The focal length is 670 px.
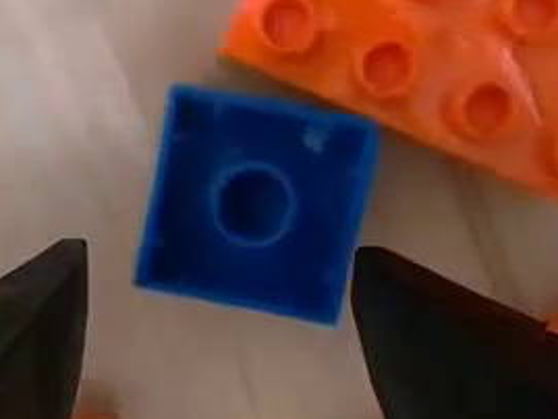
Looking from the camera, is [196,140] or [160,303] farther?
[160,303]

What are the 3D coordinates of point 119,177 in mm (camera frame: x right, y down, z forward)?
(-30, -6, 123)

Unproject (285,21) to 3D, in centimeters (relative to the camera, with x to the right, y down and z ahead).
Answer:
(0.1, -2.9, 10.3)

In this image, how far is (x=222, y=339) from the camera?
130 mm

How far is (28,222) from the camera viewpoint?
12.3 cm

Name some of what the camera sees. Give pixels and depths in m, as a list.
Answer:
- small blue block (256,204): 0.107 m
- oblong orange block (455,30): 0.106 m

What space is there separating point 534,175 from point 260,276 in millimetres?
45

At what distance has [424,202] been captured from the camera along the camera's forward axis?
0.130m

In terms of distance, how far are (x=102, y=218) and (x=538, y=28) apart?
80 mm

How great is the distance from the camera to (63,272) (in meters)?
0.088

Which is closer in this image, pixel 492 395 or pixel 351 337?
pixel 492 395

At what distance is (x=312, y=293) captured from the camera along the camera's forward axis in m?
0.109

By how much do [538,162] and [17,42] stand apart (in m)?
0.091

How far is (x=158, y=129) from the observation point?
0.123 m

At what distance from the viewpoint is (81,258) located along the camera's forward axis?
0.315 ft

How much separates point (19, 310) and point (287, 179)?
0.046 m

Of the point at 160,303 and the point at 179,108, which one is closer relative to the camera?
the point at 179,108

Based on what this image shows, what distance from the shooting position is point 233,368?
131 millimetres
